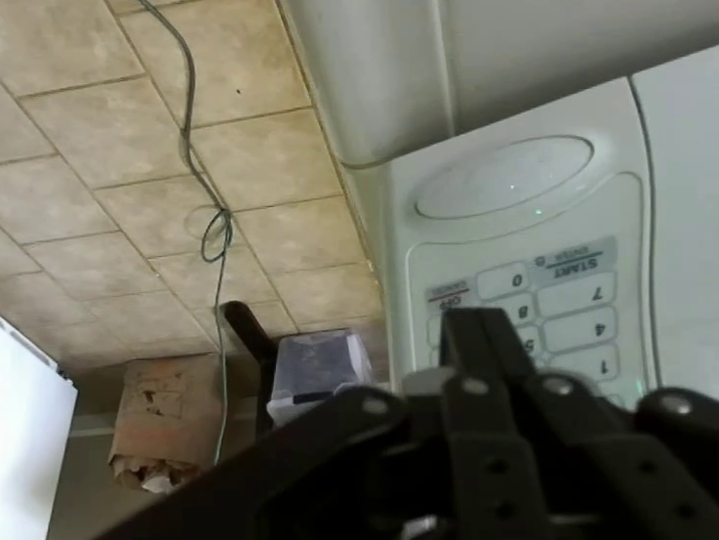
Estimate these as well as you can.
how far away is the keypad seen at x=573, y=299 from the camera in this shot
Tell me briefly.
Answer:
About 22.4 cm.
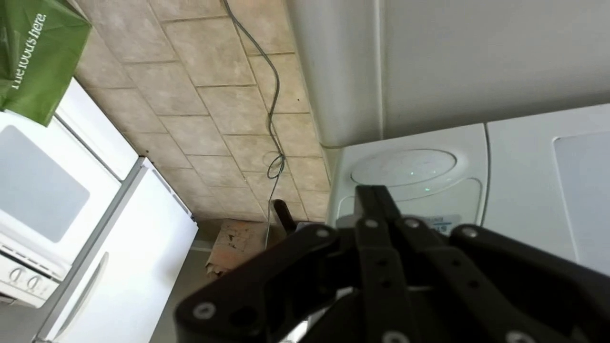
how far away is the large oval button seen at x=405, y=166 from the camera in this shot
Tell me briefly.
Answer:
About 21.5 cm.
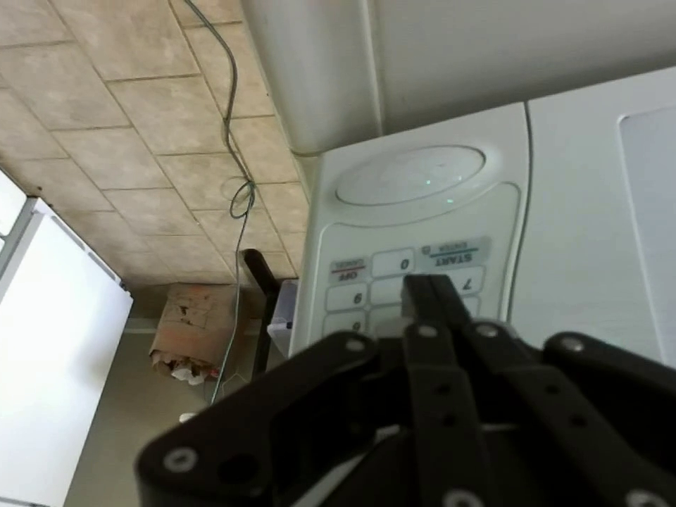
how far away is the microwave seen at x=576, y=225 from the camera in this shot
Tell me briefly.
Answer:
About 17.9 cm.
